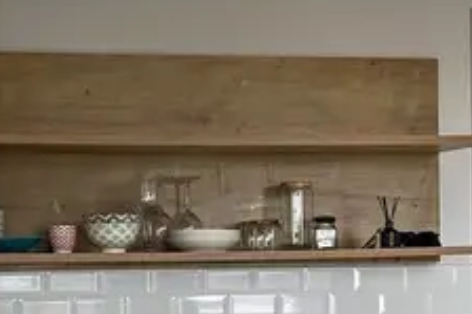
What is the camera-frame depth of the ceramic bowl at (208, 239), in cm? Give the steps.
Opposite edges: (167, 239), (239, 241)
Real span across the view ≈ 19.7 cm
Span in pixels = √((239 − 167)² + (241 − 239)²) = 72 px
Focal length ≈ 1160 px
Depth = focal length × real span ÷ span in pixels = 1160 × 19.7 ÷ 72 = 317.4 cm
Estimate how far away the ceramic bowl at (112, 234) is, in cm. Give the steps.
Opposite edges: (84, 229), (141, 229)
Real span across the view ≈ 15.6 cm
Span in pixels = 141 − 84 = 57 px
Depth = focal length × real span ÷ span in pixels = 1160 × 15.6 ÷ 57 = 317.5 cm
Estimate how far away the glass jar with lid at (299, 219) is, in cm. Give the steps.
Opposite edges: (296, 181), (296, 249)
Real span across the view ≈ 19.5 cm
Span in pixels = 249 − 181 = 68 px
Depth = focal length × real span ÷ span in pixels = 1160 × 19.5 ÷ 68 = 332.6 cm
